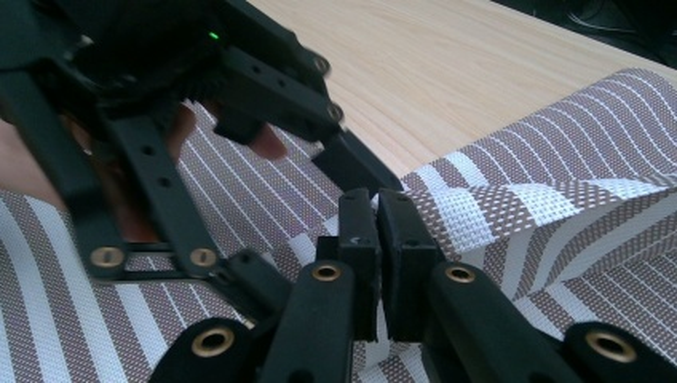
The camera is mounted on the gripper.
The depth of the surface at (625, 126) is 0.241 metres.
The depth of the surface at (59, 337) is 0.192 metres.
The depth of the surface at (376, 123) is 0.279 metres.
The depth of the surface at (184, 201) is 0.085 metres.
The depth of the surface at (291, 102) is 0.117 metres.
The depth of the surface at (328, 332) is 0.051 metres.
